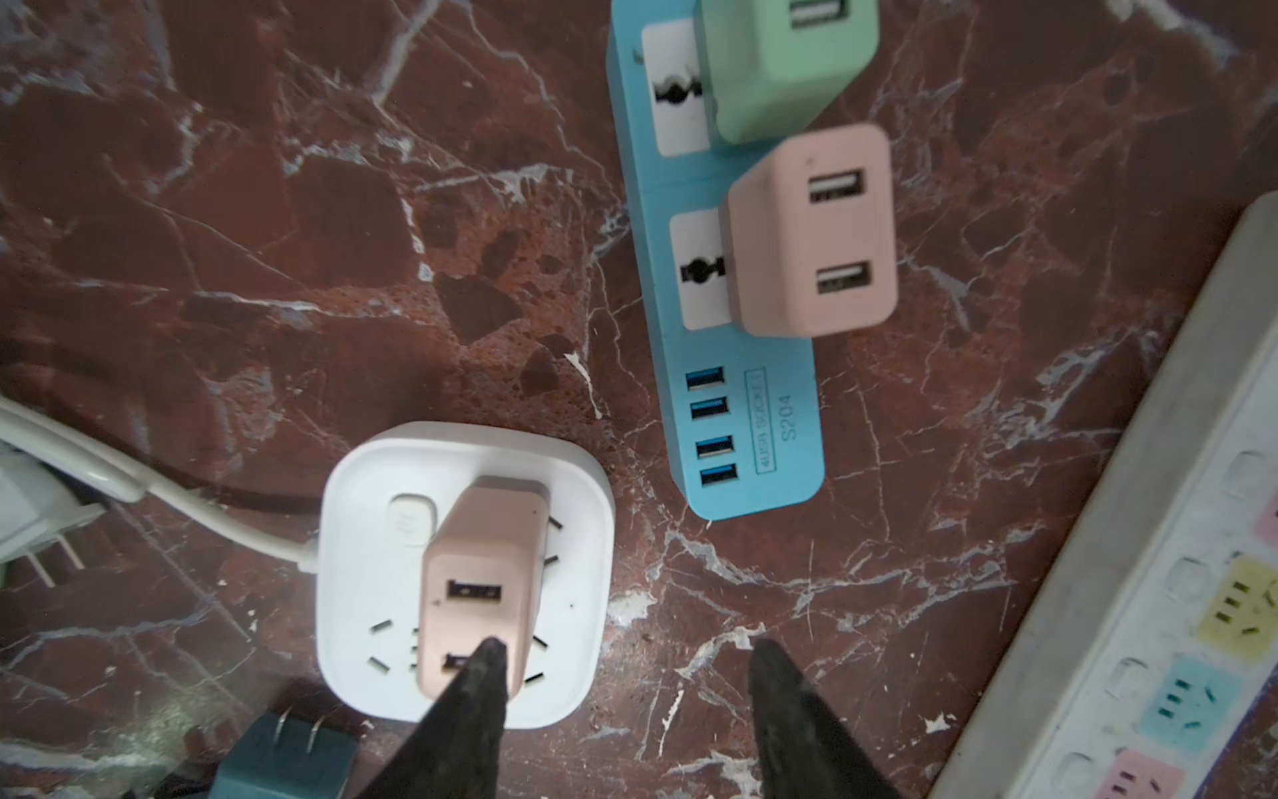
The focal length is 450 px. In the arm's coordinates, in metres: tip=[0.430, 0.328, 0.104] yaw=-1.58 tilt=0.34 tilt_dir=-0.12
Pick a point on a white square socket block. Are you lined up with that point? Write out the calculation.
White square socket block: at (581, 497)
Spot straight below the gripper: (610, 534)
Offset right in the picture ≈ -0.010 m
Offset up in the picture ≈ 0.013 m
Picture right, in the arm's axes = (cos(yaw), sin(yaw)) = (cos(-1.58), sin(-1.58)) = (-0.009, -1.000)
Picture up, in the arm's axes = (-sin(yaw), cos(yaw)) = (1.000, -0.009)
Move = offset right * picture right + offset up * picture up = -0.010 * (-0.009, -1.000) + 0.013 * (1.000, -0.009) = (0.013, 0.010) m
Goal = tip + move = (0.430, 0.328) + (0.013, 0.010) = (0.443, 0.338) m
Length of the move = sqrt(0.013^2 + 0.010^2) = 0.016 m
Lined up (within 0.02 m)? 0.016 < 0.02, so yes
